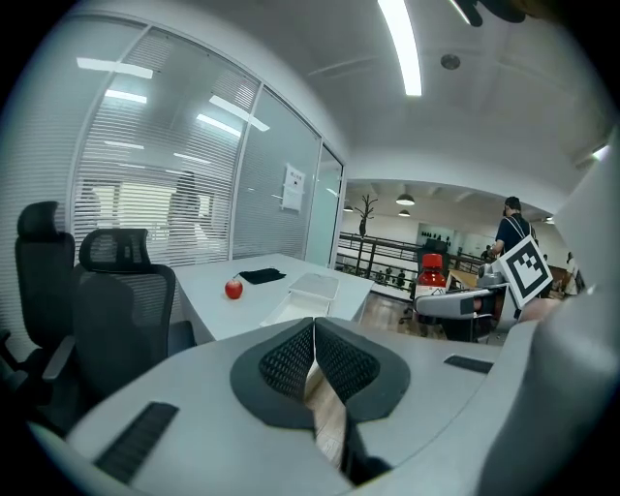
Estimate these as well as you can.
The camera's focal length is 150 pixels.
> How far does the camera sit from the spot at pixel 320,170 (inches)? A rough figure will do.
It's 78 inches away.
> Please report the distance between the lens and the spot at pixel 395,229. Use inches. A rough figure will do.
Somewhere near 146 inches.
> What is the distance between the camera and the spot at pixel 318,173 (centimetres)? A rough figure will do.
186 centimetres.
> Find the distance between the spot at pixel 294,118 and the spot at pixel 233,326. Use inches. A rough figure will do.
Estimated: 75 inches.
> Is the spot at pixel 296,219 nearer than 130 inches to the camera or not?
Yes
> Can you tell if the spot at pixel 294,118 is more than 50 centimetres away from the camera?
Yes
